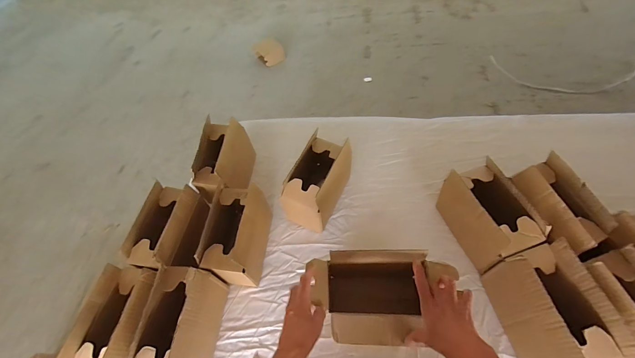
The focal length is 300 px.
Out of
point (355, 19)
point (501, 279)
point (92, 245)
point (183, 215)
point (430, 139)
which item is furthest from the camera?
point (355, 19)

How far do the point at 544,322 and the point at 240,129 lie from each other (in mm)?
709

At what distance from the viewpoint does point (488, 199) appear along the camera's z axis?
1.870ft

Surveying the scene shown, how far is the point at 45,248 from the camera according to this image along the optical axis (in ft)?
4.711

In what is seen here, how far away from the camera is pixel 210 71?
222.8 cm

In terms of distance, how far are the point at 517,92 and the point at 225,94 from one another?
197.8cm

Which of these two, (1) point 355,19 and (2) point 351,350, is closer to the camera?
(2) point 351,350

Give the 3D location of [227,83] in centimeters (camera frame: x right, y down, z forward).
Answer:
(-64.4, -68.6, 212.9)

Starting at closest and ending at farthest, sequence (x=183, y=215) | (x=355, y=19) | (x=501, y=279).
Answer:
1. (x=501, y=279)
2. (x=183, y=215)
3. (x=355, y=19)

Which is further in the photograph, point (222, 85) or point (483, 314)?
point (222, 85)

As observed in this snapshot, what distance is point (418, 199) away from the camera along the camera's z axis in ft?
2.427

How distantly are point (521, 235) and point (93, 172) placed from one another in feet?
6.418

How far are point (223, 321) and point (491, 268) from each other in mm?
554

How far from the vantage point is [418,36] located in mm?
2502

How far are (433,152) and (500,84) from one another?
165.2 centimetres

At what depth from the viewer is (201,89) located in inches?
84.84

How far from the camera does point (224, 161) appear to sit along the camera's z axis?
680 millimetres

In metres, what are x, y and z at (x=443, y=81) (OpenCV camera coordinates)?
(0.894, -0.693, 2.110)

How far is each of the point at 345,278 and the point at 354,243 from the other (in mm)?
87

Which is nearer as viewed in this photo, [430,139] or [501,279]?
[501,279]

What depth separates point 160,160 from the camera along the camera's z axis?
1.739m

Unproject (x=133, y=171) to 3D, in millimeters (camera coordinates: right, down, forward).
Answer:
(-1049, -40, 1689)

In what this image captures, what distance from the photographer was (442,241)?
26.84 inches
